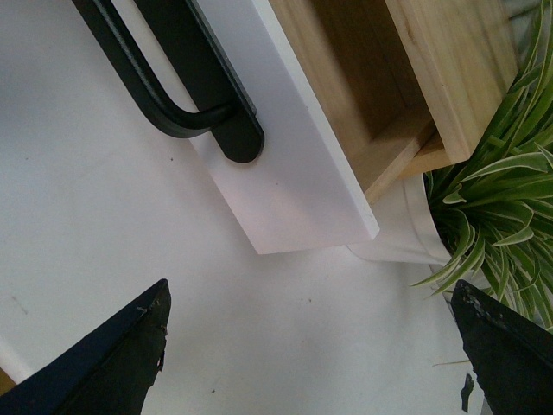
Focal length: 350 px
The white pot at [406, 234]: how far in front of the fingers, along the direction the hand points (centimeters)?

22.3 centimeters

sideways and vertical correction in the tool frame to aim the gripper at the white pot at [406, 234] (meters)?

right by 0.126 meters / down by 0.130 meters

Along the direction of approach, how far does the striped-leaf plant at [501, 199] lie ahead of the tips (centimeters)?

19.6 centimeters

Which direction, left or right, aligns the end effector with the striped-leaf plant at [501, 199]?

right

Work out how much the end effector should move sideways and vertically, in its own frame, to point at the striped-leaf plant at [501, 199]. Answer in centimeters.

right by 19.3 centimeters / down by 7.4 centimeters

